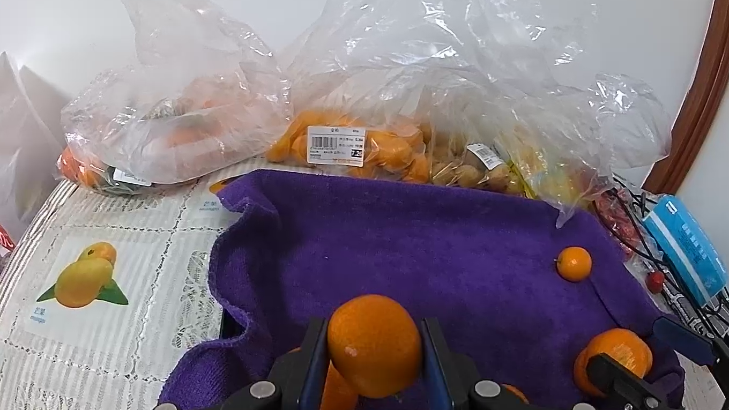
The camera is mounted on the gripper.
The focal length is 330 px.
Operator: Which object, the orange located at (x=373, y=340) or the purple towel, has more distance to the camera? Tell me briefly.
Robot: The purple towel lies farther out.
Operator: 2 inches of clearance, enough for the orange located at (x=373, y=340)?
Robot: yep
